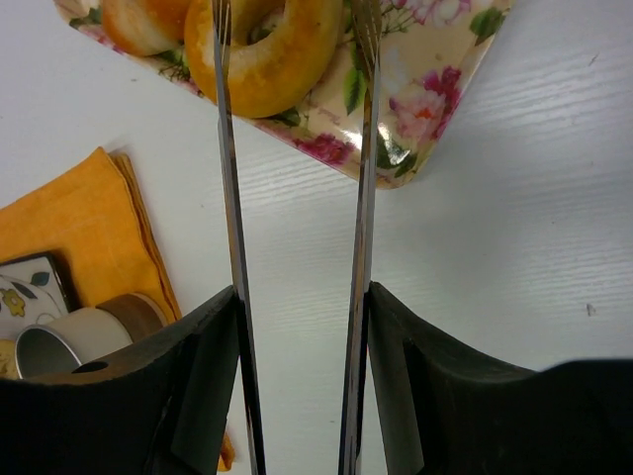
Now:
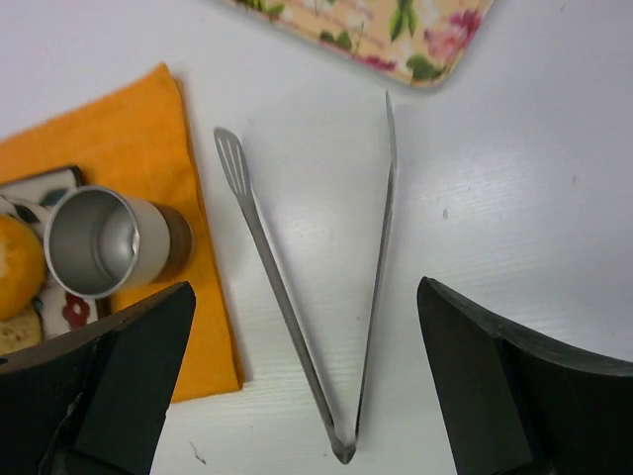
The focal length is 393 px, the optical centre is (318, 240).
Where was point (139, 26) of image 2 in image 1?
[74, 91]
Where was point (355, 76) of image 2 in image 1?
[308, 159]
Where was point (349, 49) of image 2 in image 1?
[296, 127]
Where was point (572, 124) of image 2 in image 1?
[592, 235]
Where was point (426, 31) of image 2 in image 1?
[392, 99]
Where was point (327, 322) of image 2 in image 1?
[303, 420]
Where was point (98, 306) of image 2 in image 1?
hidden
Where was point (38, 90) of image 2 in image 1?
[3, 164]
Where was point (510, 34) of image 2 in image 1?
[510, 101]
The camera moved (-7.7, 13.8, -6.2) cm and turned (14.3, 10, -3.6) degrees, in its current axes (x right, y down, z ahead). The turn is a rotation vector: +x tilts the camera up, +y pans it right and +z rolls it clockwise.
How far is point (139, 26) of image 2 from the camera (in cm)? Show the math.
In image 1: (74, 91)
Lens distortion: small
Corrected for the turn = (74, 91) rotated by (-14.3, -10, 3.6) degrees = (-3, 166)
Disparity in x = -3 - 139 = -142 px
Pixels from centre = -3 - 318 = -321 px
Depth = (focal length * move right - pixels from centre * move ahead) / disparity = (393 * (-7.7) - (-321) * (-6.2)) / (-142) = (-3026.1 - 1990.2) / (-142) = -5016.3 / (-142) = 35.3 cm
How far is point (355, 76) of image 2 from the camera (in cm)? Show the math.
In image 1: (308, 159)
Lens distortion: small
Corrected for the turn = (308, 159) rotated by (-14.3, -10, 3.6) degrees = (241, 255)
Disparity in y = 255 - 76 = 179 px
Pixels from centre = 255 - 240 = 15 px
Depth = (focal length * move down - pixels from centre * move ahead) / disparity = (393 * 13.8 - 15 * (-6.2)) / 179 = (5423.4 - (-93)) / 179 = 5516.4 / 179 = 30.8 cm
